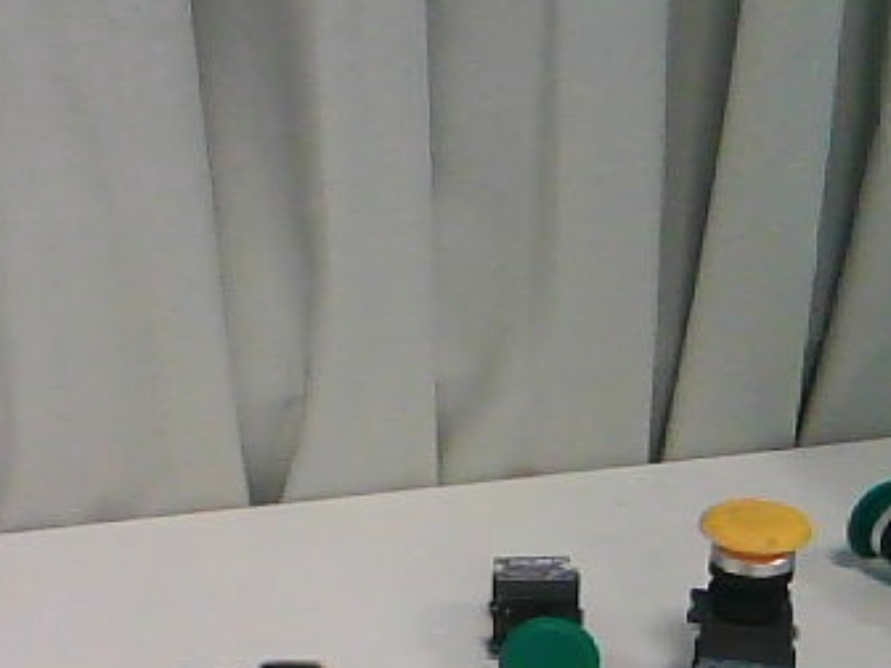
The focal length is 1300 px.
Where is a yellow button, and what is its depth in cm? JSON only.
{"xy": [759, 528], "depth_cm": 49.6}
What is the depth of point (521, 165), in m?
0.65
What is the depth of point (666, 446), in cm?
73.6
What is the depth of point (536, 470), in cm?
72.8
